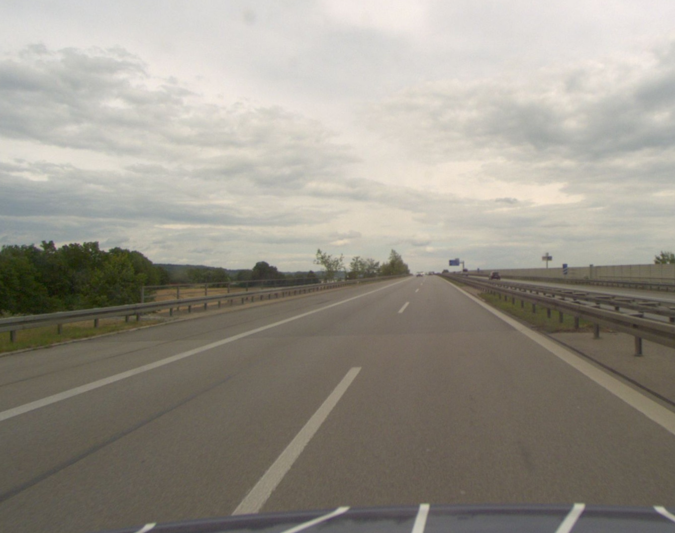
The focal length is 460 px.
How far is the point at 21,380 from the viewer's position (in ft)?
29.4

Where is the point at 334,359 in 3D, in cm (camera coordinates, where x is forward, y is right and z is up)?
(889, 5, -178)

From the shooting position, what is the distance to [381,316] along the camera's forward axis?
17.0 meters

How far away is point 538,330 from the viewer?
11.0 meters

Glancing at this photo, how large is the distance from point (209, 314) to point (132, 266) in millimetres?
9628

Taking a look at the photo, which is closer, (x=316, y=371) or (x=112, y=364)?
(x=316, y=371)

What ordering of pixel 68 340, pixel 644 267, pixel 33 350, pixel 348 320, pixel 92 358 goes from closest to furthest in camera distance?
pixel 92 358 < pixel 33 350 < pixel 68 340 < pixel 348 320 < pixel 644 267

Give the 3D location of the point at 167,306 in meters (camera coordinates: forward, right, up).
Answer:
(17.78, -5.76, -1.45)

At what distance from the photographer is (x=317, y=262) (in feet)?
225

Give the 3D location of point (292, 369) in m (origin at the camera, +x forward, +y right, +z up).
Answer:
(8.28, -0.67, -1.81)

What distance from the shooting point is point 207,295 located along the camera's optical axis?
23430 mm

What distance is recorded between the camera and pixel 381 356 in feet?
29.4

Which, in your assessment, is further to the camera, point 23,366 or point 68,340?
point 68,340

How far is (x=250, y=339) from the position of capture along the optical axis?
12703mm

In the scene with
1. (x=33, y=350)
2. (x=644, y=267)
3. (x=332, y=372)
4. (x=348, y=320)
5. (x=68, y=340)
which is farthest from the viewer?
(x=644, y=267)

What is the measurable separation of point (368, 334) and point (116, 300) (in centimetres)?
1841

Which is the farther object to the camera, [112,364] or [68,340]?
[68,340]

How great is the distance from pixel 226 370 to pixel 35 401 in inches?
101

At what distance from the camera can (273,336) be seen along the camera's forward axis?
42.5ft

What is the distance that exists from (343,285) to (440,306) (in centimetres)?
3084

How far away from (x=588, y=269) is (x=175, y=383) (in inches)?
2210

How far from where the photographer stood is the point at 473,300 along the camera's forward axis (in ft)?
78.1

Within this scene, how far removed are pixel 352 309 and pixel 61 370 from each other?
12634 mm
